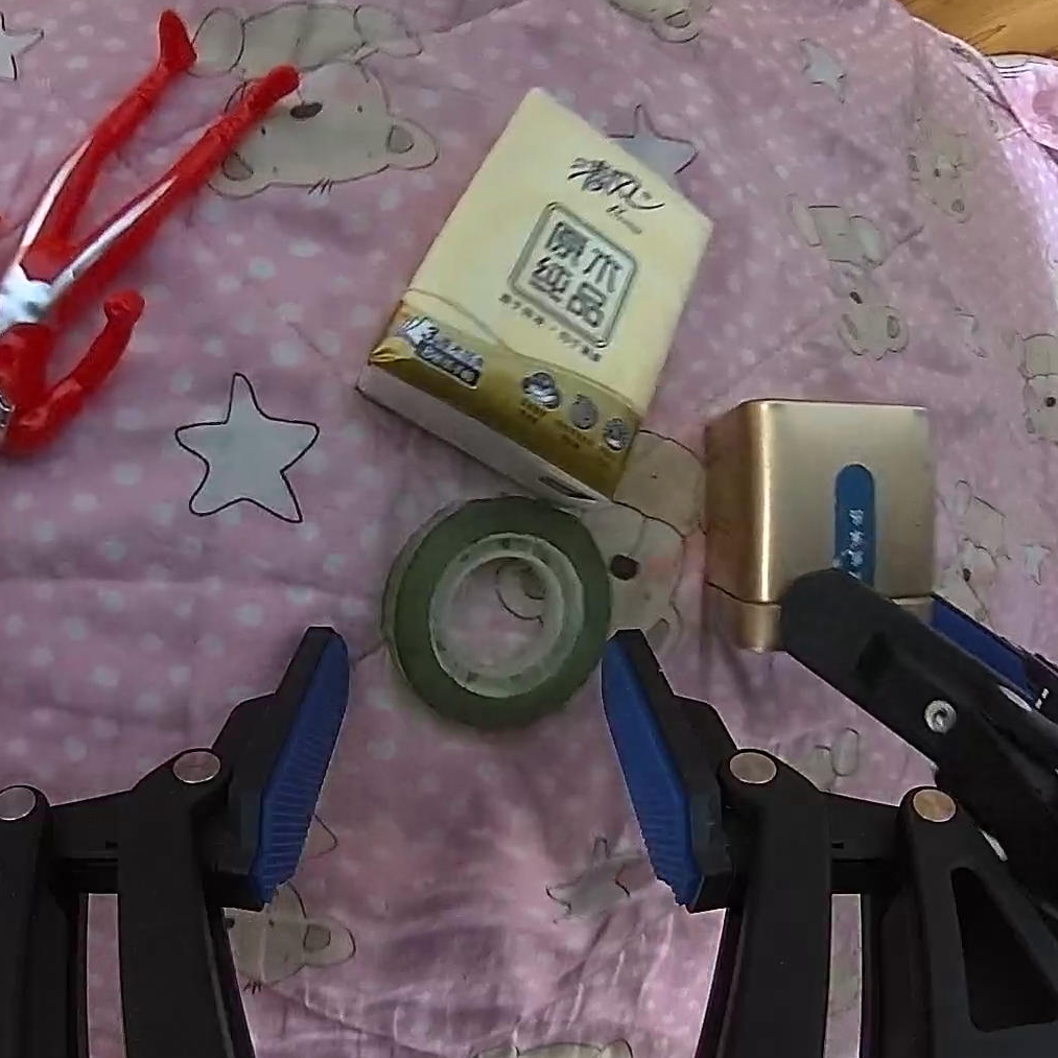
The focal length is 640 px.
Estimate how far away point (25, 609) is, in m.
0.10
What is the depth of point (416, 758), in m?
0.12
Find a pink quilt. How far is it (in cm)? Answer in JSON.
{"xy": [69, 648], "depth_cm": 10.4}
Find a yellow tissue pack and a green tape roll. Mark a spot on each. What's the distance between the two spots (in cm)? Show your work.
Yellow tissue pack: at (522, 346), depth ~ 11.1 cm
Green tape roll: at (493, 695), depth ~ 12.8 cm
Difference in the image plane ~ 6.8 cm
Depth difference = 12.8 - 11.1 = 1.7 cm
Straight-line distance = sqrt(difference in the image plane**2 + depth difference**2) = sqrt(6.8**2 + 1.7**2) = 7.0 cm
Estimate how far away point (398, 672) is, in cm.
12.5
